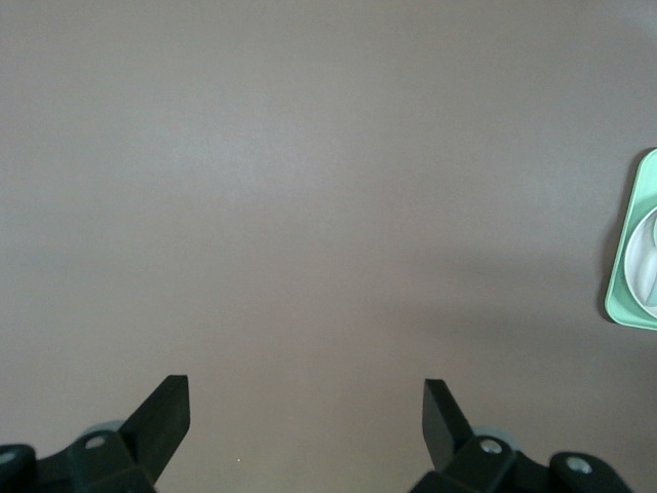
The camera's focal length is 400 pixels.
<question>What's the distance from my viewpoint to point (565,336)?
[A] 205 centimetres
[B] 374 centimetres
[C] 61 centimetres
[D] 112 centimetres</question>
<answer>[C]</answer>
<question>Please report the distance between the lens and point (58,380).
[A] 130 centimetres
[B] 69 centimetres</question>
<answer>[B]</answer>
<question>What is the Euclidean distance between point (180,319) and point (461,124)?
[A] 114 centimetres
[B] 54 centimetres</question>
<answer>[B]</answer>
